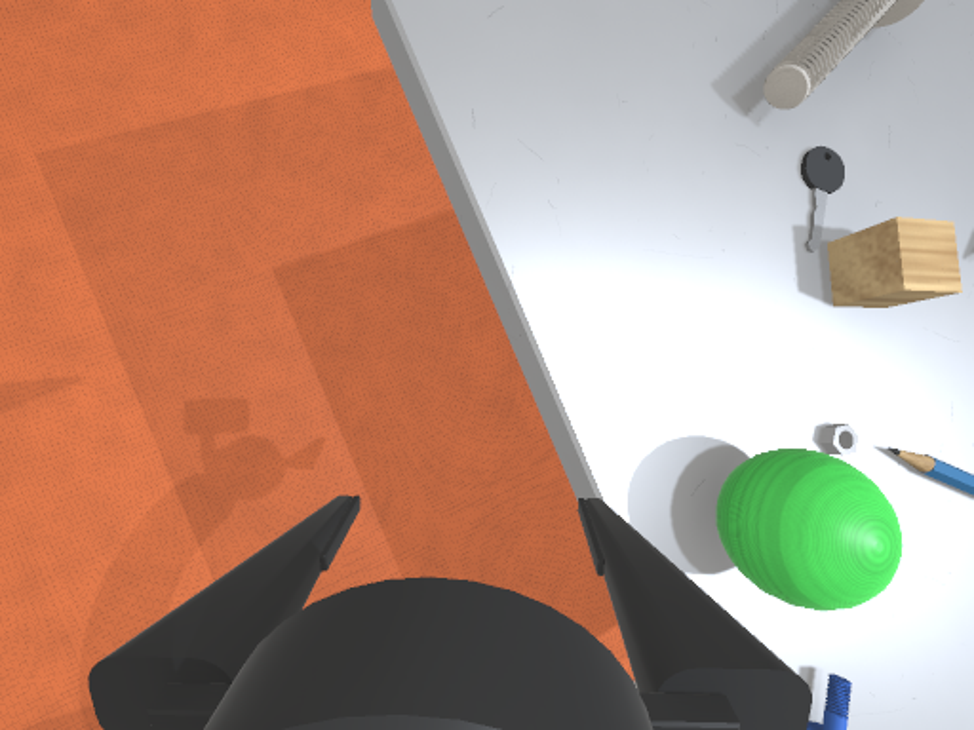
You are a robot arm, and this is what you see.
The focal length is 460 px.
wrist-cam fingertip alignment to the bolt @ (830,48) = right 15.1 centimetres / up 16.6 centimetres
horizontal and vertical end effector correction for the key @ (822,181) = right 16.6 centimetres / up 11.5 centimetres
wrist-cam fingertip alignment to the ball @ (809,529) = right 11.0 centimetres / down 0.5 centimetres
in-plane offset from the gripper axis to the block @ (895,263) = right 17.6 centimetres / up 7.7 centimetres
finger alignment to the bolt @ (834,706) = right 14.8 centimetres / down 9.9 centimetres
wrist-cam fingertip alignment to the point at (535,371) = right 2.6 centimetres / up 3.2 centimetres
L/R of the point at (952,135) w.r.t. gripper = right
